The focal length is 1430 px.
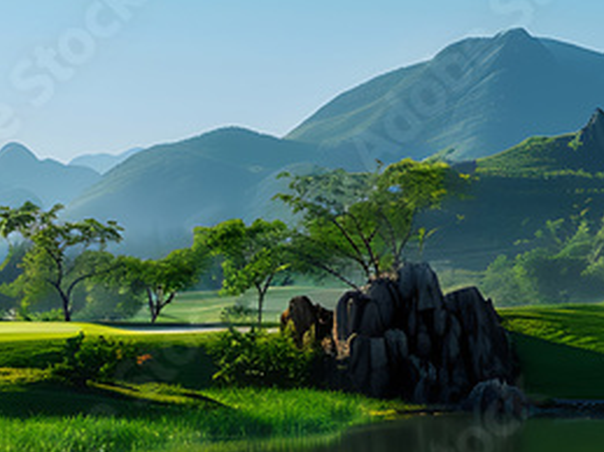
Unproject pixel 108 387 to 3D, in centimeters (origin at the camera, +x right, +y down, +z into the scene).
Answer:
(-671, 584, 5423)

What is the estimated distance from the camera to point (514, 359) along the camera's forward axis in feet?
215

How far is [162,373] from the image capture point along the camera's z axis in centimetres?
6136

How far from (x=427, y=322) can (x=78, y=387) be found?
15.7 metres

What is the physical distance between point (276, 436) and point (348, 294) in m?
14.5

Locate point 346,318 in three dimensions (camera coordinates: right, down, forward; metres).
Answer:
(1.95, 3.95, 62.22)

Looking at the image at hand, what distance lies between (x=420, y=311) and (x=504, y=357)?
5.27 meters

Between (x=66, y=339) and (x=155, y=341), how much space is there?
420 cm

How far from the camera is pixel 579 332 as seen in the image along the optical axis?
69.9m

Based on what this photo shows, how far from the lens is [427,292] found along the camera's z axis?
62455 mm

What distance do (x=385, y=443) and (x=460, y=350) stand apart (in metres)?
14.8

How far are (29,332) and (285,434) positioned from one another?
2222cm

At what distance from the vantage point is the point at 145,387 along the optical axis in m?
56.4

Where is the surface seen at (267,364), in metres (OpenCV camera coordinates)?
(-1.32, 5.79, 61.28)

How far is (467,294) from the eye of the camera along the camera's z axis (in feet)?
209

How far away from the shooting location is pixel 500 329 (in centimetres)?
6536

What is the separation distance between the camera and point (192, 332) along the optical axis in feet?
245

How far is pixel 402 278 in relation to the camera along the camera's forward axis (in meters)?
62.9
